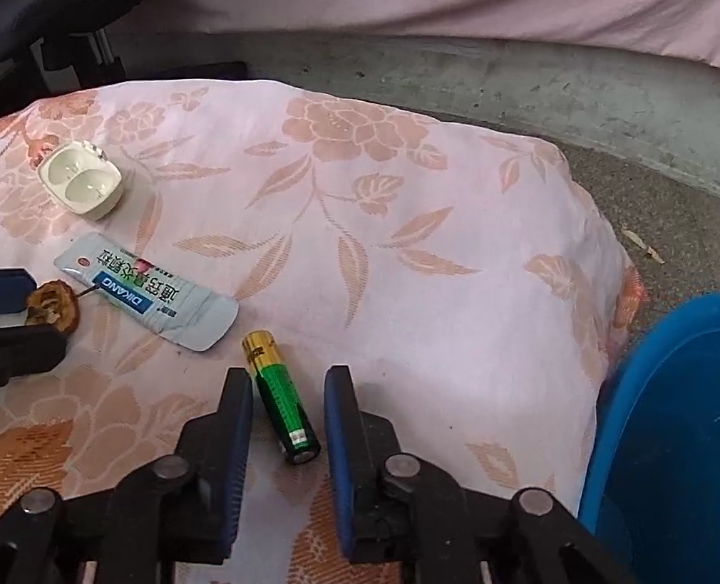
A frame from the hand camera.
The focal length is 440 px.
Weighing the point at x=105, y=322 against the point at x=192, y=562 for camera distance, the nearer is the point at x=192, y=562.
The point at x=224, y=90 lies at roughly 0.207 m from the camera.
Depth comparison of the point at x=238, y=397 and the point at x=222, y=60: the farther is the point at x=222, y=60.
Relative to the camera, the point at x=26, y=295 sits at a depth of 0.132 m.
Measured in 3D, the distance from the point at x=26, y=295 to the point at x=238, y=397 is 0.103 m.
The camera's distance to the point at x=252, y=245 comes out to 0.154 m.
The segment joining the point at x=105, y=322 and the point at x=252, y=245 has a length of 0.060 m.
